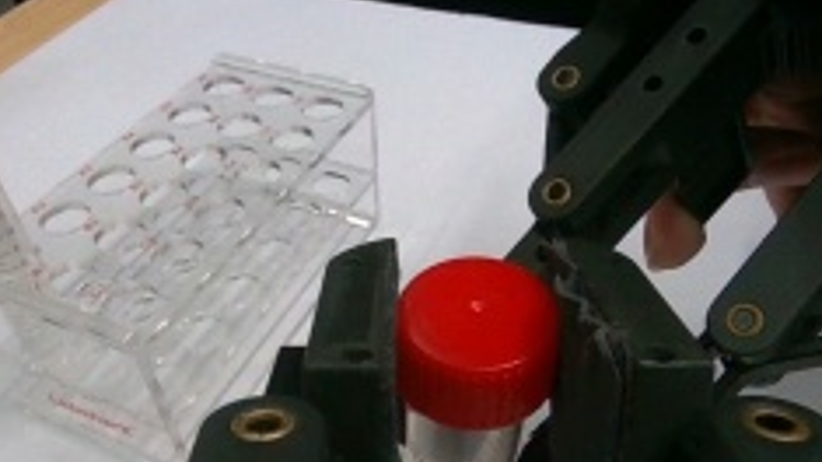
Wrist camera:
> Compute the depth of the red cap at (477, 306) in camera coordinates.
3in
